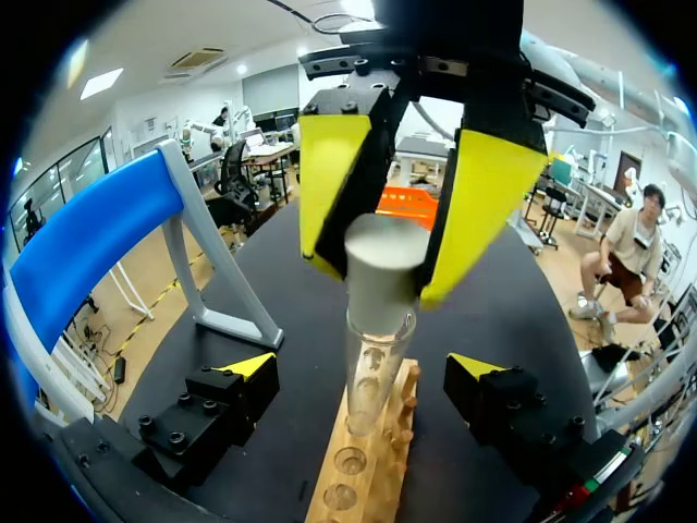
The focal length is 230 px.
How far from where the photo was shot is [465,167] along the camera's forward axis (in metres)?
0.067

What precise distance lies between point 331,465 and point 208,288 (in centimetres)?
37.0

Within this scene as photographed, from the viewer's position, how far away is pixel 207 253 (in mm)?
196

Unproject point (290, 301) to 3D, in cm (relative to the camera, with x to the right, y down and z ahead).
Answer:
(-11.0, 4.5, 35.2)

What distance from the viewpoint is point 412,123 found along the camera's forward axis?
13.210 feet

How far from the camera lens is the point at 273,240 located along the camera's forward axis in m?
0.494

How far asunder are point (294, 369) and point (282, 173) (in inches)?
95.82

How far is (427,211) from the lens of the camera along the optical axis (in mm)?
515

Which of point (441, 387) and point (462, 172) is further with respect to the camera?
point (441, 387)

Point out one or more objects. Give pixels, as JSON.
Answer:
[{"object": "clear test tube", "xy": [370, 372]}, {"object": "pale stopper", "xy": [383, 248]}]

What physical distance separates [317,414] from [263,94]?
21.544ft

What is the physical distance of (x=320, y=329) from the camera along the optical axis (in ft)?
1.024

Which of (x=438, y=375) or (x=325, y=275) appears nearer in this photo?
(x=438, y=375)

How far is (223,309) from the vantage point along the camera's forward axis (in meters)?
0.333

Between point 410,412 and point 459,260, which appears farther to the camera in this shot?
point 410,412

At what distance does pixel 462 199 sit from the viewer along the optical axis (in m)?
0.068

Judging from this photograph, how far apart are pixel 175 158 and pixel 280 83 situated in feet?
20.191

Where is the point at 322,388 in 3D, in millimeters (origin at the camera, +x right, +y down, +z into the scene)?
(-43, 135, 244)
